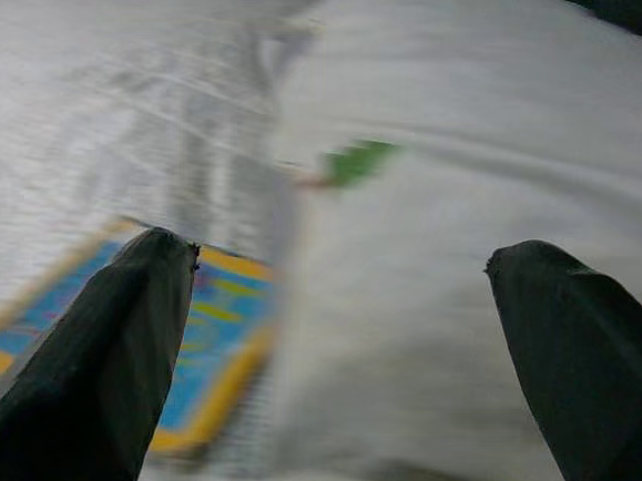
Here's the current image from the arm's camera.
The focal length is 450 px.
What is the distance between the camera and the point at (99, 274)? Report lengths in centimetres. About 7.4 centimetres.
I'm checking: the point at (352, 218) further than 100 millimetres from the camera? Yep
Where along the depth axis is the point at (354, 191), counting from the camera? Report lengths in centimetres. I'd say 24.5 centimetres.
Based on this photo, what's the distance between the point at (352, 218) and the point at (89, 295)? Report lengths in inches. Approximately 7.0 inches.
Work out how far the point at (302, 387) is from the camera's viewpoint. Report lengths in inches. The camera is 8.8 inches from the point at (302, 387).
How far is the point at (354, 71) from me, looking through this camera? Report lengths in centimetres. 32.0 centimetres or so.
